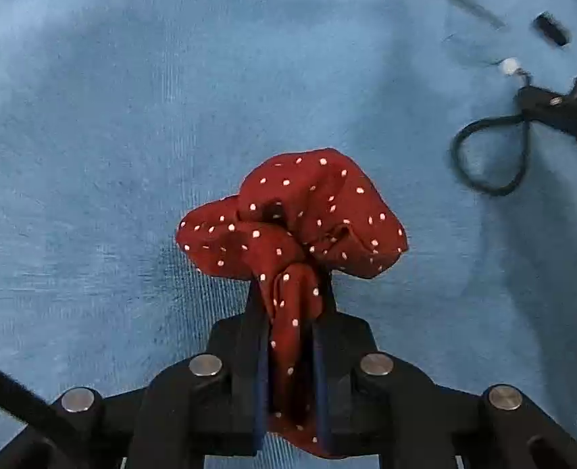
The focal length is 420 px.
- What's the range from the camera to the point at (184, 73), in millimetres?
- 167 millimetres from the camera.
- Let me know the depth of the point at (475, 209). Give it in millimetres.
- Approximately 201 millimetres.
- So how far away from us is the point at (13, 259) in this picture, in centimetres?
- 12.2 centimetres from the camera.
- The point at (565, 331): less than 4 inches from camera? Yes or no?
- No.
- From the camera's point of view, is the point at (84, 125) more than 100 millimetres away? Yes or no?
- Yes.
